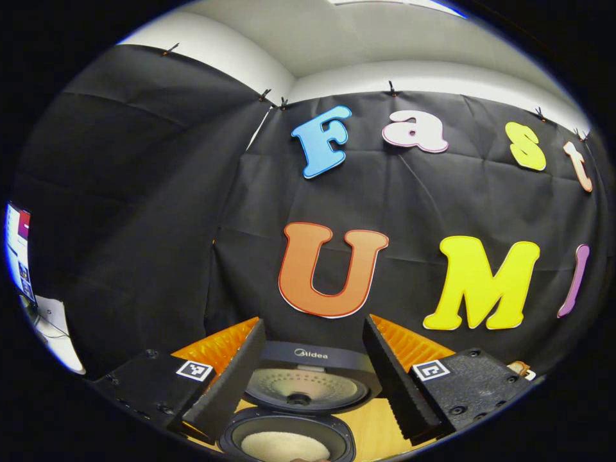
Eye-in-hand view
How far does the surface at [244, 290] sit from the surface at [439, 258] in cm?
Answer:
56.2 cm
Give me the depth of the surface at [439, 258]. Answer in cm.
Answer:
42.1 cm
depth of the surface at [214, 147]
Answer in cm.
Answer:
66.3 cm
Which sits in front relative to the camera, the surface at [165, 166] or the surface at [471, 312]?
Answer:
the surface at [471, 312]
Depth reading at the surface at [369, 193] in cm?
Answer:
56.1 cm
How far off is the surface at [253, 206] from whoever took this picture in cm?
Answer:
67.1 cm
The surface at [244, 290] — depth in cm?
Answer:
58.6 cm
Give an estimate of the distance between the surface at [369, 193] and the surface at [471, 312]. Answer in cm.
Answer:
47.3 cm
